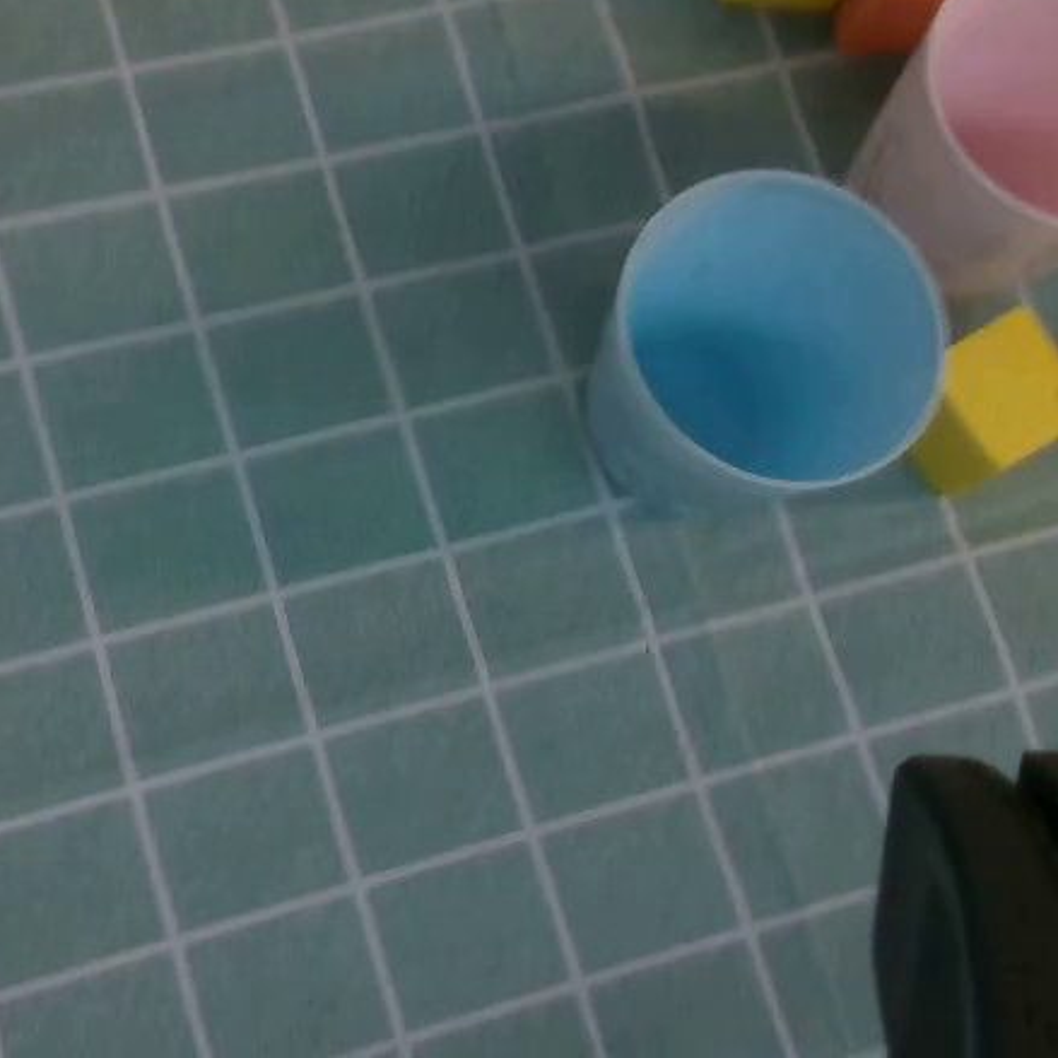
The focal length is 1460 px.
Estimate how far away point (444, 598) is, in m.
0.396
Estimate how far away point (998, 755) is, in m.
0.404
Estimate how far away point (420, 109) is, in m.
0.436
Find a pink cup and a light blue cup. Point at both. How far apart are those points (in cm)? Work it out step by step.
Pink cup: pixel (1056, 109), depth ≈ 39.5 cm
Light blue cup: pixel (774, 336), depth ≈ 40.1 cm
Gap across the image ≈ 9.4 cm
Depth gap = 40.1 - 39.5 = 0.6 cm
Total distance = sqrt(gap across the image^2 + depth gap^2) = sqrt(9.4^2 + 0.6^2) = 9.4 cm
